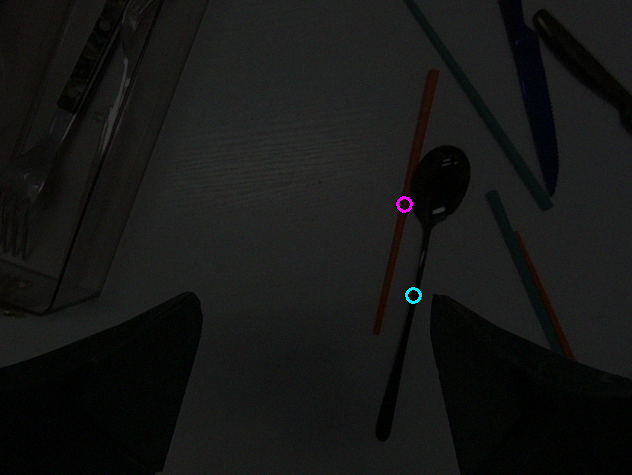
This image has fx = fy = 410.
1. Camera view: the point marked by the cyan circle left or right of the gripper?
right
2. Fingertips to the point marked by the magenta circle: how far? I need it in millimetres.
159 mm
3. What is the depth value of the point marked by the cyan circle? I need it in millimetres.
292 mm
